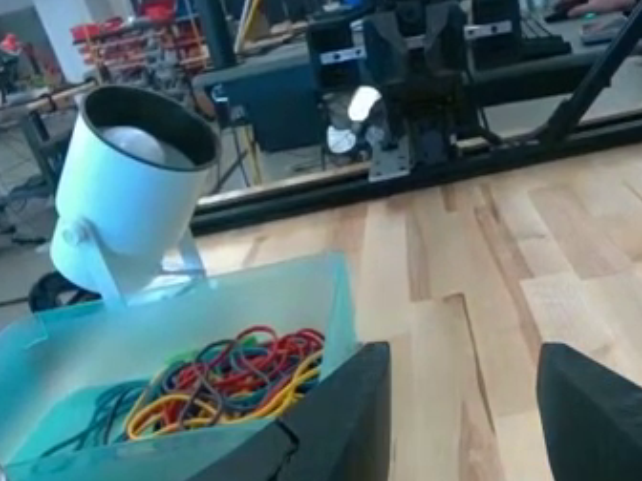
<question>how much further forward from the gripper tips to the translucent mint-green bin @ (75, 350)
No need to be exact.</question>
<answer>0.27 metres</answer>
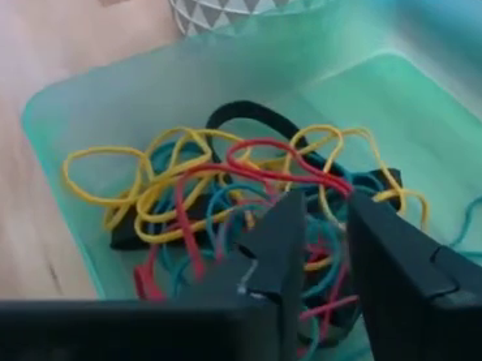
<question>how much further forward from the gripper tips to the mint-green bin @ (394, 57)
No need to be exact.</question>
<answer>0.22 metres</answer>
